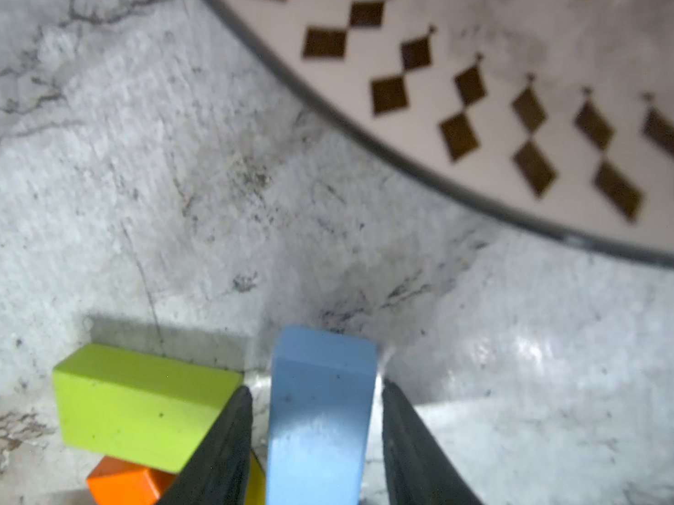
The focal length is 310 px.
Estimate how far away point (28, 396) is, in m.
0.12
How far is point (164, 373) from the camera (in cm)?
10.0
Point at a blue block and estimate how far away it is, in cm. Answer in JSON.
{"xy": [323, 359], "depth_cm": 8.0}
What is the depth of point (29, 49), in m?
0.09
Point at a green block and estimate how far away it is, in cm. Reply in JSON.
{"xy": [138, 402], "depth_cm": 9.5}
